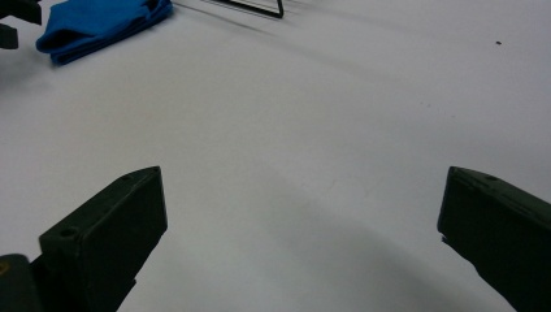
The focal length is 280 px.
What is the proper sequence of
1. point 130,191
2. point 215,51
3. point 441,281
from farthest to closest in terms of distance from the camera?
1. point 215,51
2. point 441,281
3. point 130,191

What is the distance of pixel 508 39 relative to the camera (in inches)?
7.77

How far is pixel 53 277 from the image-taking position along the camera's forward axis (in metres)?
0.056

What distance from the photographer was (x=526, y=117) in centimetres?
15.7

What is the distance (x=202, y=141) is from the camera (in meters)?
0.196

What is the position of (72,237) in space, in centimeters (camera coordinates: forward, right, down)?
(5.6, -4.0, 1.6)

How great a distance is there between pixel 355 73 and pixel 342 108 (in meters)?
0.038

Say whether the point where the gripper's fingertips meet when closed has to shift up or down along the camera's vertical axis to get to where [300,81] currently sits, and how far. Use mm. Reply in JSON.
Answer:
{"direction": "up", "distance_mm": 66}

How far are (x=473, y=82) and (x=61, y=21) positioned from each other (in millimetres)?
402

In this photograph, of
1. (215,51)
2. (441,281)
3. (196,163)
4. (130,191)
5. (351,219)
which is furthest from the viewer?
(215,51)

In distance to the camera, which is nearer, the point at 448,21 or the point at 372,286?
the point at 372,286

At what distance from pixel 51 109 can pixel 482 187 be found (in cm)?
32.7

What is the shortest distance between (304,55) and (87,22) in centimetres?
26.6

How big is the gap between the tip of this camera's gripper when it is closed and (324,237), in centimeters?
4.4

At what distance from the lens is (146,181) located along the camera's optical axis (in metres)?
0.078

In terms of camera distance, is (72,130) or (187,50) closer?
(72,130)

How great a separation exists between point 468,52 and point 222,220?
0.663 ft

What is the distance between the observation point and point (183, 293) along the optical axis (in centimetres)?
13.5

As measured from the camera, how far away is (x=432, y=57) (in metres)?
0.202

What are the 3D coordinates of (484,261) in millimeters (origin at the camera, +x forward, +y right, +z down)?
(76, 57, 28)

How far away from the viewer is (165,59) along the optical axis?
0.275 meters

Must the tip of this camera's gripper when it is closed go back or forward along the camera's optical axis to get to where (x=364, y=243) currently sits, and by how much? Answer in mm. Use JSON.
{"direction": "forward", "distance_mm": 20}

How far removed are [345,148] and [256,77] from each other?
102 mm

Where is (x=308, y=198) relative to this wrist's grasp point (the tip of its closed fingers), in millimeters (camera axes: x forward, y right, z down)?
(41, 10, 14)

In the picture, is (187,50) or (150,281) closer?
(150,281)

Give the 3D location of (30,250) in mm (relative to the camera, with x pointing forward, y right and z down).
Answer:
(168, -146, 56)

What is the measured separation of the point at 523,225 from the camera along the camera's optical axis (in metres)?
0.065
